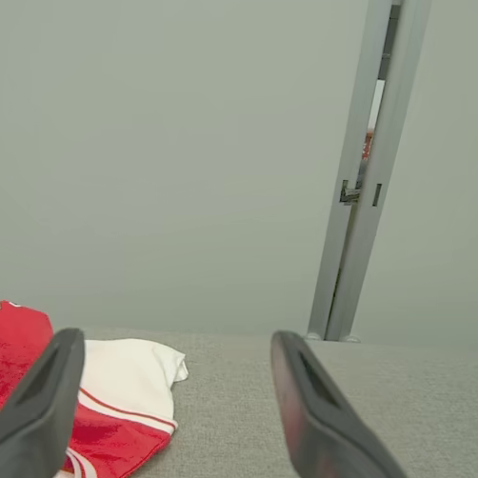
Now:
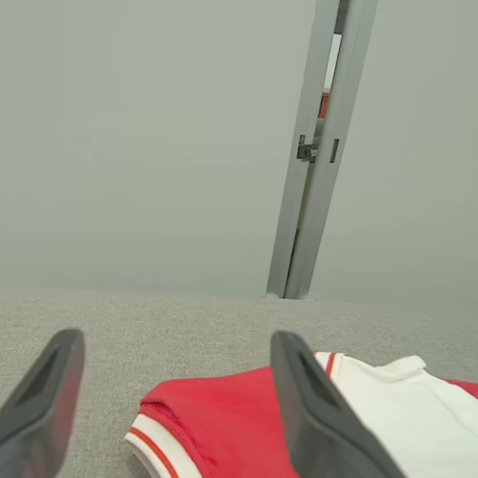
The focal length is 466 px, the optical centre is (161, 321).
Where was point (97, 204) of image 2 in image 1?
[143, 245]
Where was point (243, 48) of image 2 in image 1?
[287, 99]
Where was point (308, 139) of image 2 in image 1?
[351, 183]
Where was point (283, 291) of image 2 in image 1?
[324, 333]
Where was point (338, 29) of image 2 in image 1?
[382, 75]
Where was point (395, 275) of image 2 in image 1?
[439, 316]
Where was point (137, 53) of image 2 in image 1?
[186, 105]
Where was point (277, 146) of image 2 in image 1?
[320, 190]
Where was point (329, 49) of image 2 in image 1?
[372, 98]
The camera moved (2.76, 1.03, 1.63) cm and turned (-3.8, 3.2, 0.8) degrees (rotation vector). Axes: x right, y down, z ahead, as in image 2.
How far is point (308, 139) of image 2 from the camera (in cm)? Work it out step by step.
In image 1: (351, 183)
Lens distortion: small
With the camera's turn undone = (351, 183) rotated by (3.8, -3.2, -0.8) degrees = (323, 149)
Shift in x = 323 - 308 = 15 px
Pixels from centre = 323 - 161 = 162 px
Depth = (focal length × move right - pixels from centre × move ahead) / shift = (466 × 2.76 - 162 × 1.63) / 15 = (1286.16 - 264.06) / 15 = 1022.1 / 15 = 68.1 cm
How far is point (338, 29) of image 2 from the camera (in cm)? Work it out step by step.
In image 1: (382, 75)
Lens distortion: too large to triangulate
Depth ≈ 63.3 cm
